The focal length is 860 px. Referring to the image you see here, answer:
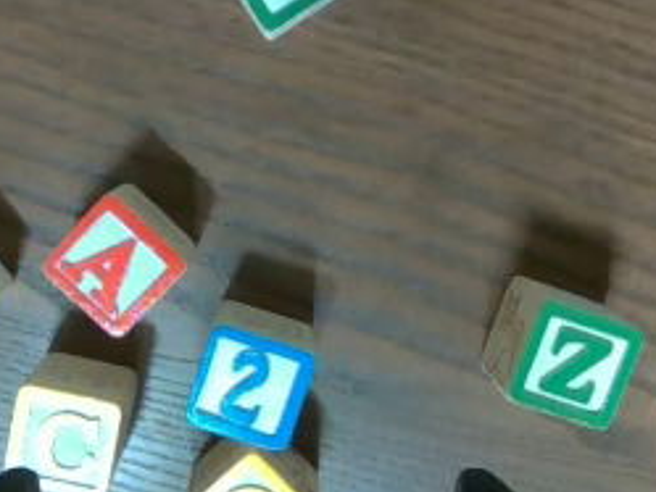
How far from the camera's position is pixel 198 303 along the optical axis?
260 millimetres

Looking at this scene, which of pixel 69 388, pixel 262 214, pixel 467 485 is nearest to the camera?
pixel 467 485

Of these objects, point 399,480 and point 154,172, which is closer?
point 154,172

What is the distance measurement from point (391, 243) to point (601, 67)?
0.079m

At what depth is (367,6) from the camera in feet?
0.813

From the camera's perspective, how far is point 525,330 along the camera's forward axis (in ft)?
0.785

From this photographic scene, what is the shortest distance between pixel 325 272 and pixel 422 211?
0.112ft

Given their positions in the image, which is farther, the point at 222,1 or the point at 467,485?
the point at 222,1

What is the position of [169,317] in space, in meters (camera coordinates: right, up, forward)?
(-0.049, -0.022, 0.260)

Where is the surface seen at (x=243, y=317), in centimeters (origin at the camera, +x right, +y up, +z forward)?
(-2.5, -2.0, 24.5)

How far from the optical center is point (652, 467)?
0.278m

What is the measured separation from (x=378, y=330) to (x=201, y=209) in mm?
65

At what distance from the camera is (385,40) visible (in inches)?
9.84

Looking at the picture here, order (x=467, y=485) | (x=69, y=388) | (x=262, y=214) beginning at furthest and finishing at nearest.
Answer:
(x=262, y=214), (x=69, y=388), (x=467, y=485)

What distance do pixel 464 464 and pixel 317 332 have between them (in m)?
0.062

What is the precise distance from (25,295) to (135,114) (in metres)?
0.066

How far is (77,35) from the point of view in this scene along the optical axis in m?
0.243

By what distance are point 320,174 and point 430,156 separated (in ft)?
0.108

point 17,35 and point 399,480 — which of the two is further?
point 399,480

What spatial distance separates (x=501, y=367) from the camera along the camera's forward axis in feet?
0.816

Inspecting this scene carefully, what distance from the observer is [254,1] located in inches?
8.53

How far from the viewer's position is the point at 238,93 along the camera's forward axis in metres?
0.250

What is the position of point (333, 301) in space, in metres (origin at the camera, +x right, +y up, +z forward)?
(0.001, -0.017, 0.262)
